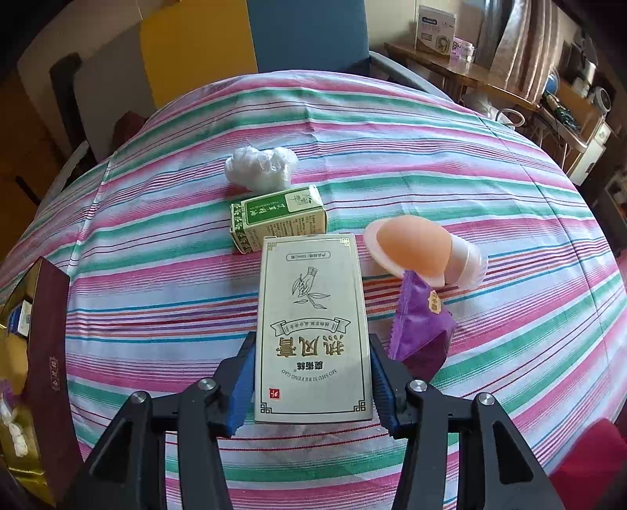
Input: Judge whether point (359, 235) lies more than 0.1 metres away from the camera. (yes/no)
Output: yes
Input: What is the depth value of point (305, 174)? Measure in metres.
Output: I'd say 0.229 metres.
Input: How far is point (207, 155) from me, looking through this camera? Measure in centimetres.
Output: I'd say 25.4 centimetres.
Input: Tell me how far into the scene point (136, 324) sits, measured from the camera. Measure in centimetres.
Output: Roughly 16.3 centimetres.
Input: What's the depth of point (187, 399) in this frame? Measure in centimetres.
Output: Roughly 6.5 centimetres.
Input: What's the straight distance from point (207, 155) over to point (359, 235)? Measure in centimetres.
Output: 21.4 centimetres or so.
